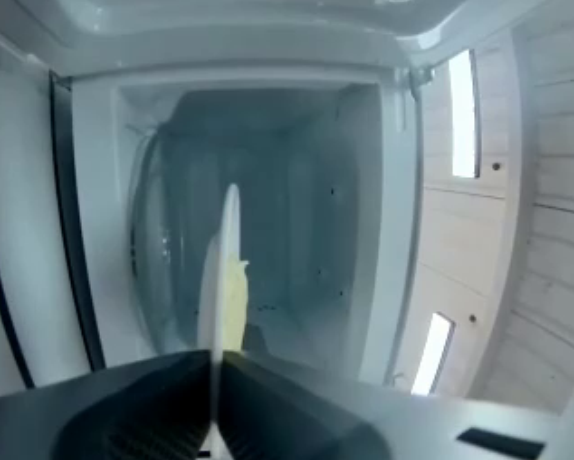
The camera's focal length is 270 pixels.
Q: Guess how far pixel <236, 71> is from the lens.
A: Roughly 0.136 m.
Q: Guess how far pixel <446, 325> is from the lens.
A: Roughly 1.828 m.
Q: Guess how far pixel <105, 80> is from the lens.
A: Roughly 0.117 m.
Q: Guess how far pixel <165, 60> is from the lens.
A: Roughly 0.115 m.
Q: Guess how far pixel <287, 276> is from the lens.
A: Roughly 0.427 m.
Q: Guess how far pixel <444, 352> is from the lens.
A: Roughly 1.838 m.
